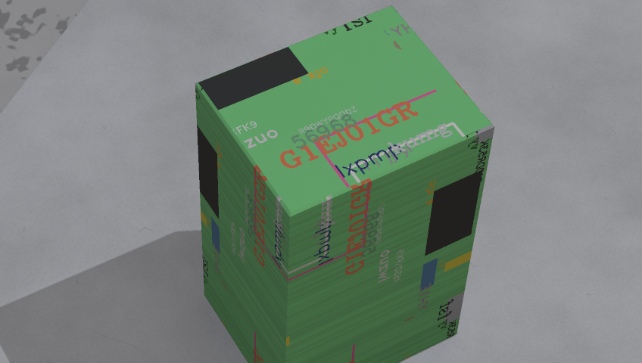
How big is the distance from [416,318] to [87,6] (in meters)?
0.23

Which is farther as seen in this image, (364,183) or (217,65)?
(217,65)

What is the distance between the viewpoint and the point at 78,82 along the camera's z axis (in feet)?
2.17

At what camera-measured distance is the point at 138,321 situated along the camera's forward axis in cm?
58.7

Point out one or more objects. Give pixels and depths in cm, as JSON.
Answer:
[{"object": "box", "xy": [340, 196], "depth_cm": 47.6}]

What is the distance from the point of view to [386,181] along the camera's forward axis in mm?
484

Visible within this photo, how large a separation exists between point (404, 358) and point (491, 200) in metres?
0.09

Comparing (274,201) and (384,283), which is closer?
(274,201)

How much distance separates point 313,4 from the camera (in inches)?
27.33

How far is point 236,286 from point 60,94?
0.495 feet

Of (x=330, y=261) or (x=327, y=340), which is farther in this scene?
(x=327, y=340)

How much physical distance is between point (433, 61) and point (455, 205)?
0.05 m

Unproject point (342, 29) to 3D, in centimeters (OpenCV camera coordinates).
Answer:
(0.7, -5.0, 51.8)

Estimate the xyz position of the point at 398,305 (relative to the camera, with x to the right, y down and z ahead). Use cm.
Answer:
(2.7, 4.3, 54.6)

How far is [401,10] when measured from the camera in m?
0.69

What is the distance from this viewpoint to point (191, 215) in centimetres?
61.9

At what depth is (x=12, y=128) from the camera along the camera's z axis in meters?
0.64

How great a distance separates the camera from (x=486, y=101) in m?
0.66
